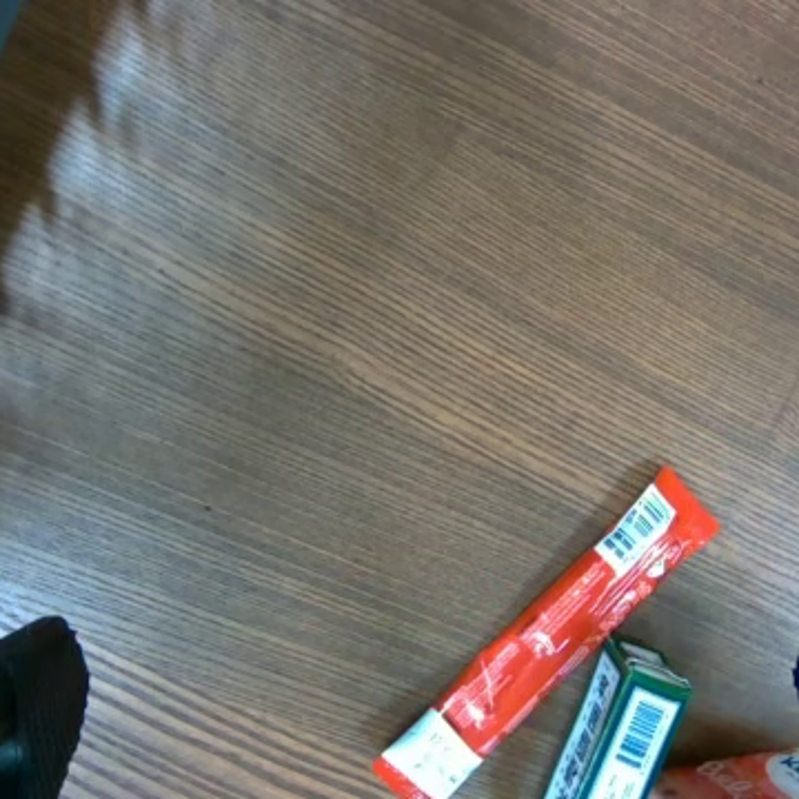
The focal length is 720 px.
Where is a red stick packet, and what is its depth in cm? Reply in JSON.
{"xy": [427, 764], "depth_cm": 26.1}
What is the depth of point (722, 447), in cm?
27.9
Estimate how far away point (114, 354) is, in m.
0.243
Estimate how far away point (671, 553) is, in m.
0.273
